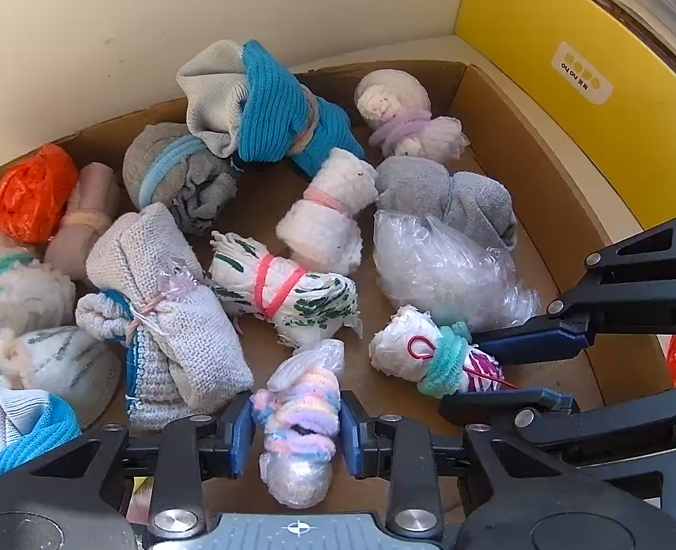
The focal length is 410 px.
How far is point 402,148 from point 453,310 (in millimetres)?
92

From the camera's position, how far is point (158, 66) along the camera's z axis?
221 mm

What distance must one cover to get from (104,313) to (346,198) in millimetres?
108

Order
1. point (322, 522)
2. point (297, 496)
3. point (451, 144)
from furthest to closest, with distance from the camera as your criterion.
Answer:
point (451, 144) > point (297, 496) > point (322, 522)

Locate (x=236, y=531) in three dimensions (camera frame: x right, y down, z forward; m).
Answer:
(-0.017, 0.043, 0.057)

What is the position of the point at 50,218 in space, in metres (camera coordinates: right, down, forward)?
(-0.141, -0.032, 0.162)

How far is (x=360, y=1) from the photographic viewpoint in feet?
0.851

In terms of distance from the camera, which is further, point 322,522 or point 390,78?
point 390,78

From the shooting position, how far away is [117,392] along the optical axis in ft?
0.531

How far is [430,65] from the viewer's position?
23.1 cm

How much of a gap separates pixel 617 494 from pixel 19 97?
31.8 cm

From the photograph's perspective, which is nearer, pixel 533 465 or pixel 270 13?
pixel 533 465

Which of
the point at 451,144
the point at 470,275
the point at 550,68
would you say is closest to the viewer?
the point at 470,275

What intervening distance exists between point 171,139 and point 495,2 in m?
0.302

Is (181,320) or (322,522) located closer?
(322,522)

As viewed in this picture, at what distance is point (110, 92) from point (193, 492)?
25.0 centimetres

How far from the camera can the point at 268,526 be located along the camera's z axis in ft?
0.194

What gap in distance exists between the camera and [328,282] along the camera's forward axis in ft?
0.513

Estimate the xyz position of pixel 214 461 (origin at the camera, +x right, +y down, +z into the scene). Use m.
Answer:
(-0.030, 0.046, 0.089)

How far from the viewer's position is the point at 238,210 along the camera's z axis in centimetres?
21.2

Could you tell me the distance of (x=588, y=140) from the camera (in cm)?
27.3

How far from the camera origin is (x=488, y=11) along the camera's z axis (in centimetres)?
28.9

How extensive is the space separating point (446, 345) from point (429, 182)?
7.3cm
